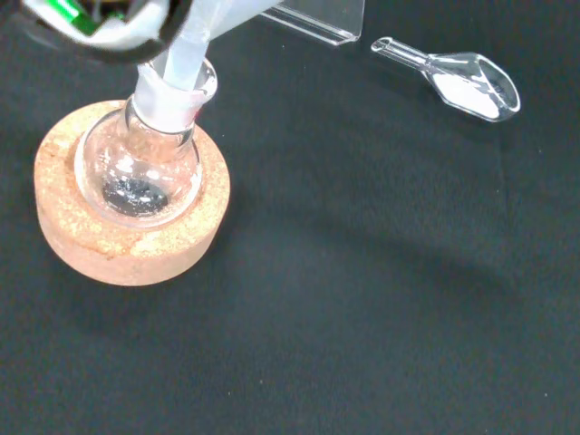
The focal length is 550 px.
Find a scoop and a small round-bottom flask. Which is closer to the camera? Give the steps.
Scoop: pixel (469, 83), depth ≈ 36.8 cm
Small round-bottom flask: pixel (138, 168), depth ≈ 21.5 cm
Comparison: 21.5 < 36.8
Answer: small round-bottom flask
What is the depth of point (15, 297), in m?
0.222
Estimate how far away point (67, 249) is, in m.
0.222
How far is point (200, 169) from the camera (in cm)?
23.7
